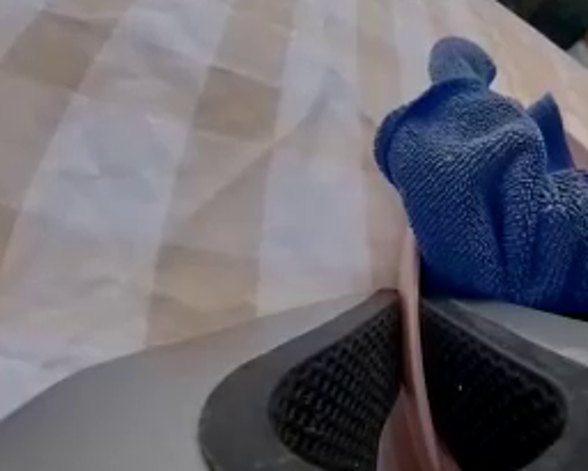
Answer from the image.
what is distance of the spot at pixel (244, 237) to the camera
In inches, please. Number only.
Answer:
4.7
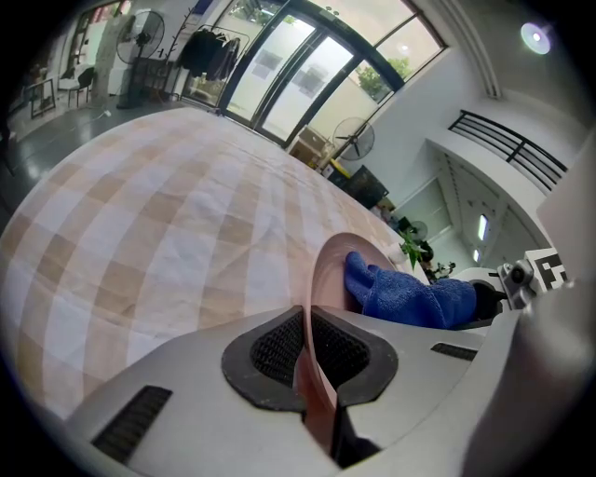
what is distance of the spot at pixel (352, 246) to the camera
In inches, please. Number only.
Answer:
7.2
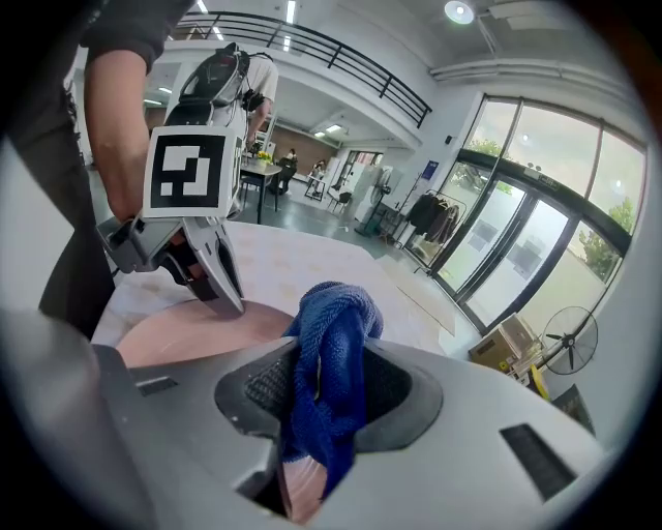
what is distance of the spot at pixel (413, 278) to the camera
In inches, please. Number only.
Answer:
98.0
